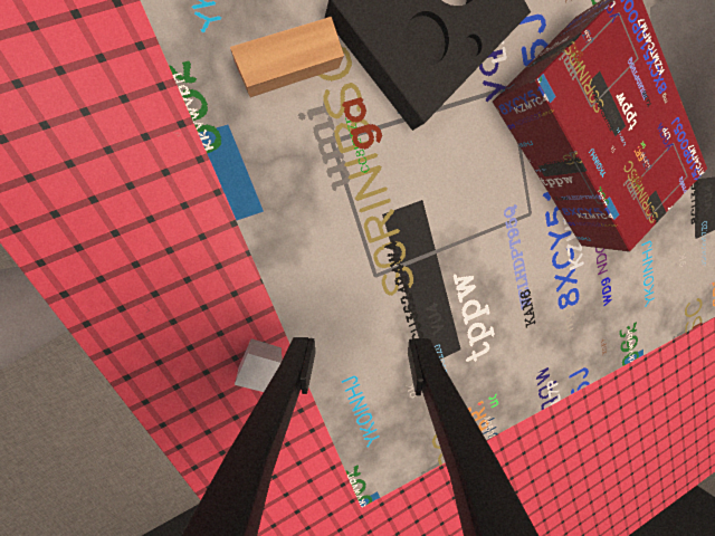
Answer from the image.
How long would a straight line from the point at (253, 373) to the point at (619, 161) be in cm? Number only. 28.3
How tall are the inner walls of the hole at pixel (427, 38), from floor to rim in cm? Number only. 0.5
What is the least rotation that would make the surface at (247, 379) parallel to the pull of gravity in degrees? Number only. 90
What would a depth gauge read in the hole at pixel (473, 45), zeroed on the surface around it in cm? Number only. 0.4
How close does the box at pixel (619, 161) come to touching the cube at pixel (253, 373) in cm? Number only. 23.1
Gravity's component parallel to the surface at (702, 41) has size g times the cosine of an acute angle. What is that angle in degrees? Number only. 15
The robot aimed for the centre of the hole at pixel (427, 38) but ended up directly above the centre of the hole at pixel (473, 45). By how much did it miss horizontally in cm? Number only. 3.1
